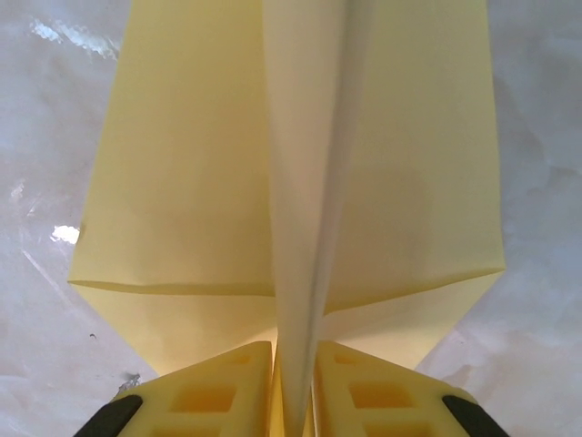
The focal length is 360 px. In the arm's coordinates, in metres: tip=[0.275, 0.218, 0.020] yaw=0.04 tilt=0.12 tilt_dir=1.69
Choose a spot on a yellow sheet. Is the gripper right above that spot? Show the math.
Yellow sheet: pixel (188, 196)
Where the gripper would land: (293, 357)
Offset right in the image ≈ -0.026 m
Offset up in the image ≈ 0.040 m
Image right, in the arm's axes = (cos(yaw), sin(yaw)) = (cos(0.04), sin(0.04)) = (0.999, 0.040)
Image up, in the arm's axes = (-sin(yaw), cos(yaw)) = (-0.040, 0.999)
Move = offset right · image right + offset up · image up = -0.026 · (0.999, 0.040) + 0.040 · (-0.040, 0.999) = (-0.028, 0.039) m
New position = tip + move = (0.275, 0.218) + (-0.028, 0.039) = (0.247, 0.257) m
Length of the move = √((-0.028)² + 0.039²) = 0.048 m
Lined up (within 0.02 m)? 0.048 ≥ 0.02, so no
